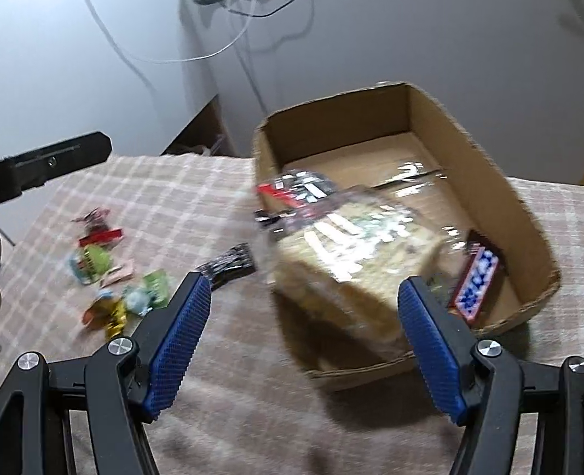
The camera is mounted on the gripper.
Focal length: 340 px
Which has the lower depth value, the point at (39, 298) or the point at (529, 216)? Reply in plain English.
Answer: Going with the point at (529, 216).
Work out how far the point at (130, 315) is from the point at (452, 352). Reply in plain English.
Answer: Just about 28 cm.
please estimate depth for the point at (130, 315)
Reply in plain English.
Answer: 28 cm or so.
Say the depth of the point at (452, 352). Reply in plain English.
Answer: The depth is 8 cm.
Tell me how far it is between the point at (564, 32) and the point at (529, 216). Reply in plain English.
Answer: Around 52 cm, point to point.
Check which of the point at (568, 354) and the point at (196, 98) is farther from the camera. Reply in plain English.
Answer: The more distant is the point at (196, 98).
